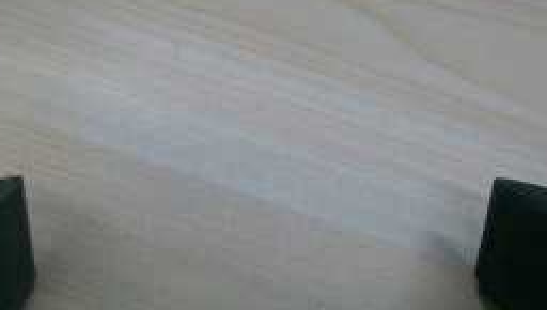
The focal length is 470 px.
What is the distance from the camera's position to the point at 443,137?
119mm

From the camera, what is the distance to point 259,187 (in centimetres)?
10.7

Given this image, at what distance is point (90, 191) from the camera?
0.333 ft

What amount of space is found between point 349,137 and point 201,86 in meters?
0.039

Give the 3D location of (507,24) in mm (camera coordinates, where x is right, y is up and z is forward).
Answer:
(65, 37, 140)

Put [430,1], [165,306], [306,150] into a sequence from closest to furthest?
[165,306] < [306,150] < [430,1]

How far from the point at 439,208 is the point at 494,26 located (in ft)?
0.200

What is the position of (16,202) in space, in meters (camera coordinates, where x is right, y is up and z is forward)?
(-0.043, -0.008, 0.073)

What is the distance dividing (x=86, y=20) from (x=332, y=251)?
90mm

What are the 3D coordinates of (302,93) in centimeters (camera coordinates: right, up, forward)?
(0.7, 1.6, 12.1)

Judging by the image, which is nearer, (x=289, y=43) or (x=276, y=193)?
(x=276, y=193)

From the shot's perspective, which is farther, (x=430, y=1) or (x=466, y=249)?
(x=430, y=1)

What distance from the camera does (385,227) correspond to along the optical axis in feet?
0.348

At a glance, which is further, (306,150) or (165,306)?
(306,150)

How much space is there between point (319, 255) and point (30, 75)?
8.5cm

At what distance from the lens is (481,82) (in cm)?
12.9

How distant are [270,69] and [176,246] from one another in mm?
53

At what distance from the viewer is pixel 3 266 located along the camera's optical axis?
2.69 inches

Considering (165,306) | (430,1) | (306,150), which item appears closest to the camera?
(165,306)

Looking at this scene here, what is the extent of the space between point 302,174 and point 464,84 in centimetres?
5.1

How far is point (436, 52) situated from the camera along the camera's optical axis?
0.434 ft

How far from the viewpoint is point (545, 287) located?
0.076 m

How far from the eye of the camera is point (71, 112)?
4.35 inches
